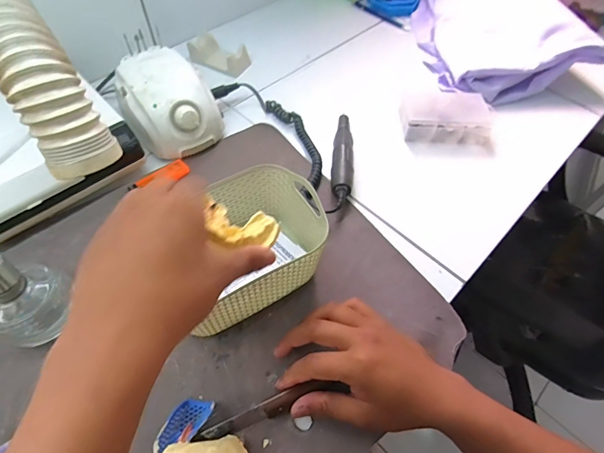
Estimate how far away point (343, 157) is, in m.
0.481
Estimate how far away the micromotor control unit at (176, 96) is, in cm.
49.2
